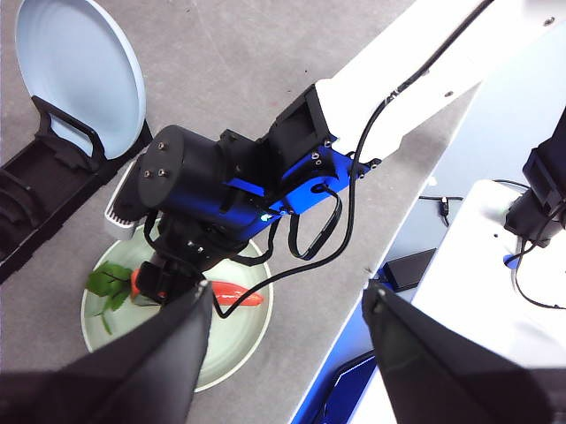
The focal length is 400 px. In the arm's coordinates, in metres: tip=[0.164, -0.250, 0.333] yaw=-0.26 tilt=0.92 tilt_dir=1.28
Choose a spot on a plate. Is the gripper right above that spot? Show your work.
Plate: pixel (234, 339)
Spot straight below the gripper: (280, 411)
Gap right in the picture: about -0.050 m
Gap up in the picture: about 0.068 m
Picture right, in the arm's axes = (cos(yaw), sin(yaw)) = (cos(-0.26), sin(-0.26)) = (0.966, -0.257)
Picture up, in the arm's axes = (-sin(yaw), cos(yaw)) = (0.257, 0.966)
Move = gap right * picture right + gap up * picture up = -0.050 * (0.966, -0.257) + 0.068 * (0.257, 0.966) = (-0.031, 0.079) m
Goal = tip + move = (0.164, -0.250) + (-0.031, 0.079) = (0.133, -0.171) m
Distance to move = sqrt((-0.031)^2 + 0.079^2) = 0.085 m
Lined up (within 0.02 m)? 0.085 >= 0.02, so no
